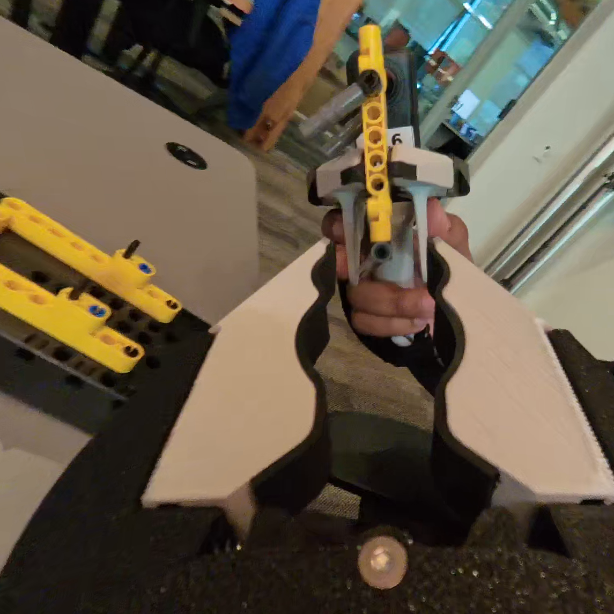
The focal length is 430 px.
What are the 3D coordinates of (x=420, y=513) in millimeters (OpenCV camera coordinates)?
(97, 170, 355)

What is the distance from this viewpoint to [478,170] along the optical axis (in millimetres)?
2705

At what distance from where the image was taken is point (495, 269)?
2.866m

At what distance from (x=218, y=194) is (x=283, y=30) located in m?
1.472

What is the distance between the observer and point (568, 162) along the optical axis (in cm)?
262.8

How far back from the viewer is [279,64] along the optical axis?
1608mm

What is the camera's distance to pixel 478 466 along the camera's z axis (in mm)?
65

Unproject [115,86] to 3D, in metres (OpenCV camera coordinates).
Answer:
(-0.158, -0.192, 0.401)

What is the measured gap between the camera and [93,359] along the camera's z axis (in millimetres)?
167

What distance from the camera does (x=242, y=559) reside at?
0.183 feet

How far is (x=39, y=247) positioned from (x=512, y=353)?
17.6 cm

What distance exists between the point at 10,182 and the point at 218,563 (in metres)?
0.252

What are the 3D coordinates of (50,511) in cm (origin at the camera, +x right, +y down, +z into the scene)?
(-3.4, 2.8, 7.0)

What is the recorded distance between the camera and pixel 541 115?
247.4 centimetres

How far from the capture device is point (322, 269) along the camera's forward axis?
11.8 centimetres
